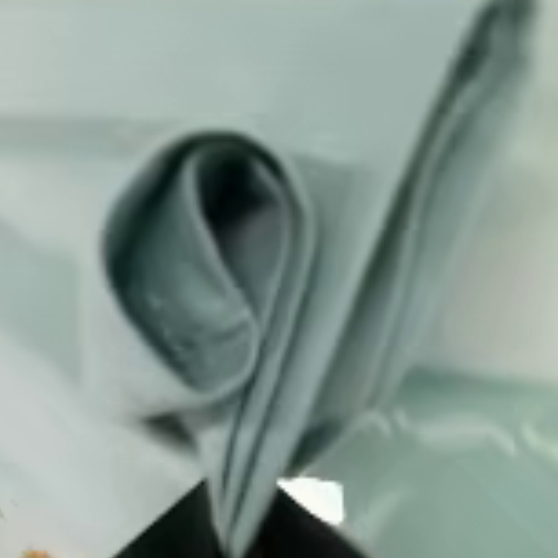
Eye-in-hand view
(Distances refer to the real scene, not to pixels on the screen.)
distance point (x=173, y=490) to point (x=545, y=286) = 0.139 meters
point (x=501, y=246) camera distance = 0.212 meters
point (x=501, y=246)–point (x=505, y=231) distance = 0.004 meters
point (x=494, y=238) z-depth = 0.212 meters
